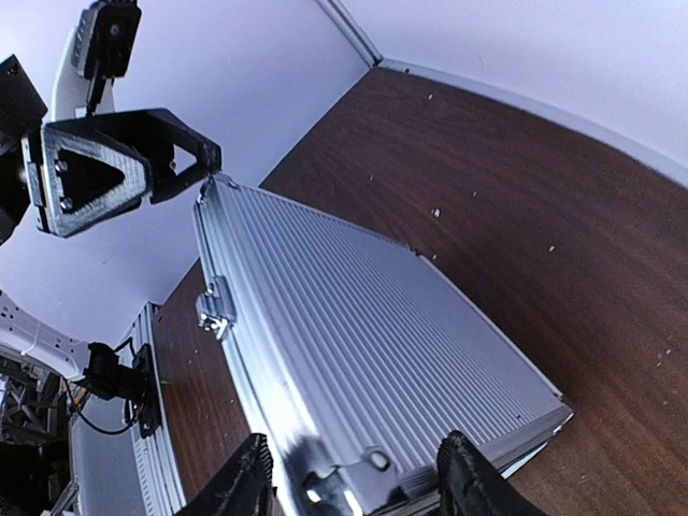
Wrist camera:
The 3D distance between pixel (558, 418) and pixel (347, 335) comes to 15 cm.
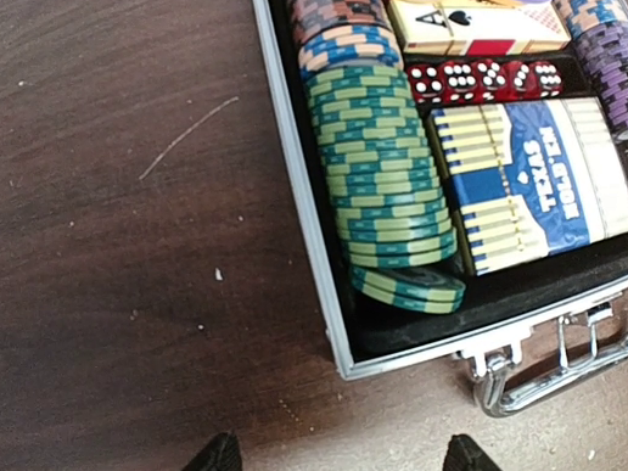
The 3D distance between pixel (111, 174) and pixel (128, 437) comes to 11 cm.
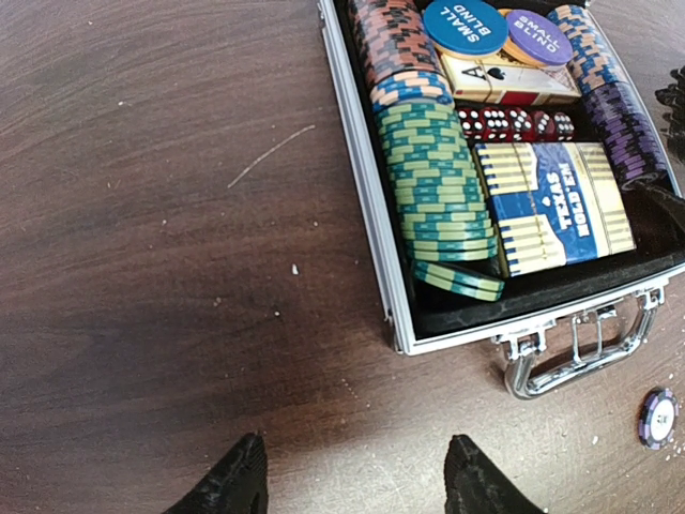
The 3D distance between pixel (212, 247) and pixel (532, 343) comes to 15 cm.
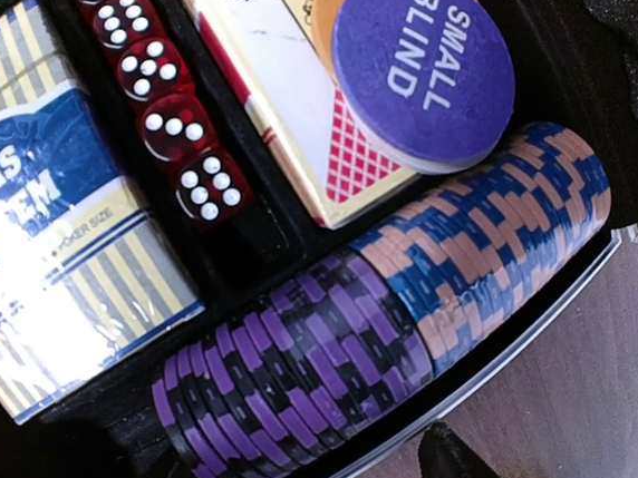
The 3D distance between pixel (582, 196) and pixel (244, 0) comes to 9 cm.
